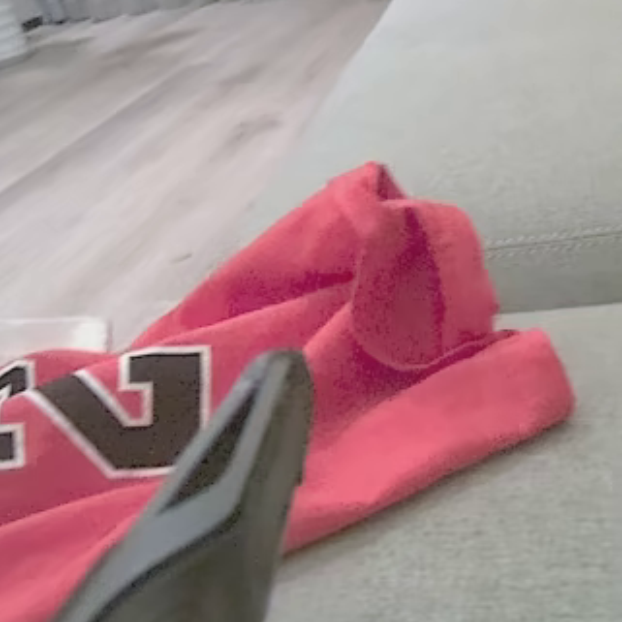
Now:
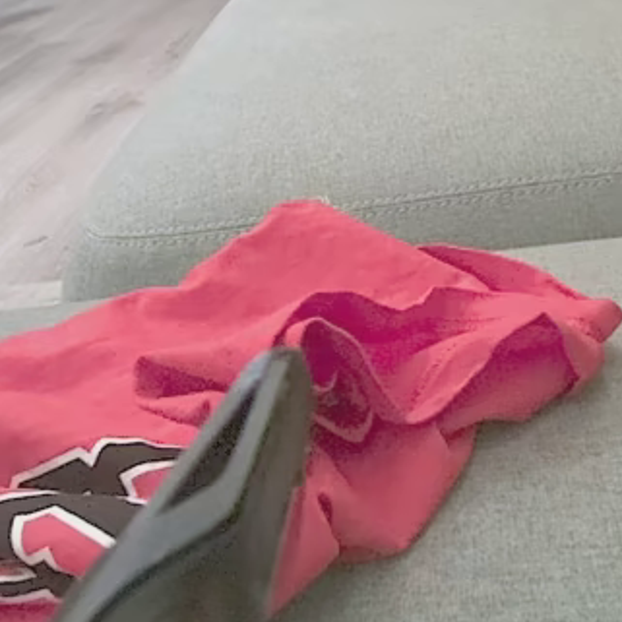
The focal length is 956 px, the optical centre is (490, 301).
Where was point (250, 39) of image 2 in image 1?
[403, 65]
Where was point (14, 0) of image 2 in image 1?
[162, 23]
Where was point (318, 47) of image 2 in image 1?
[474, 74]
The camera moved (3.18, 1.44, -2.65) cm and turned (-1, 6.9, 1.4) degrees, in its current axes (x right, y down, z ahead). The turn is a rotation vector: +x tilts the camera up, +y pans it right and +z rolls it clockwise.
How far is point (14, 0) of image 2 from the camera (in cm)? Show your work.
In image 1: (162, 23)
Lens distortion: small
With the camera's turn undone = (162, 23) rotated by (1, -6.9, -1.4) degrees = (17, 0)
Disparity in x = 17 - 14 = 3 px, too small to triangulate
Depth by eye ≈ 323.7 cm
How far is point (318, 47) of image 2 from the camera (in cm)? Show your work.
In image 1: (474, 74)
Lens distortion: small
With the camera's turn undone = (474, 74) rotated by (1, -6.9, -1.4) degrees = (352, 56)
Disparity in x = 352 - 318 = 34 px
Pixels from centre = 352 - 490 = -138 px
Depth = (focal length · move right - pixels from centre · move ahead) / disparity = (956 · 3.18 - (-138) · (-2.65)) / 34 = (3040.08 - 365.7) / 34 = 2674.38 / 34 = 78.7 cm
